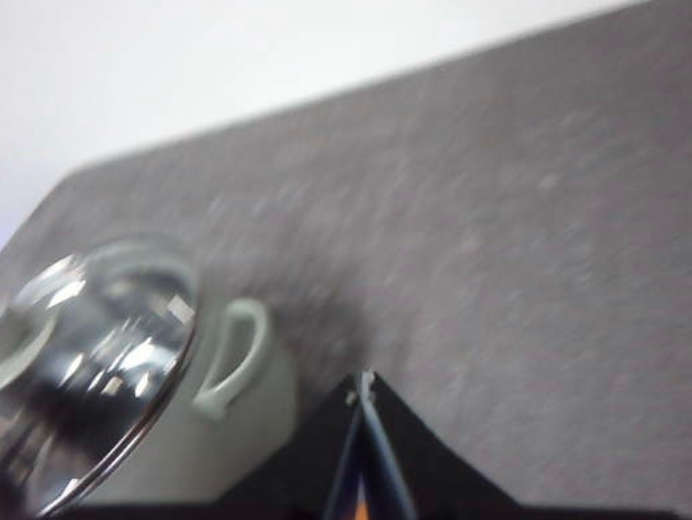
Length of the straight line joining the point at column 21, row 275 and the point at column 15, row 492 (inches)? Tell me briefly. Somewhere around 19.9 in.
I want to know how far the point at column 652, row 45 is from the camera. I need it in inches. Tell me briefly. Around 22.4 in.
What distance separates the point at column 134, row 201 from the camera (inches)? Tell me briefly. That's 33.9 in.
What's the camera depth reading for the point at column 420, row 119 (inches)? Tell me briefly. Around 26.4 in.
